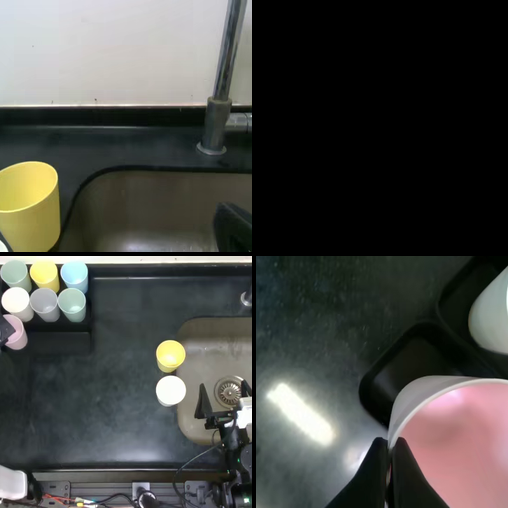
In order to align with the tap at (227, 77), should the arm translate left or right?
Right

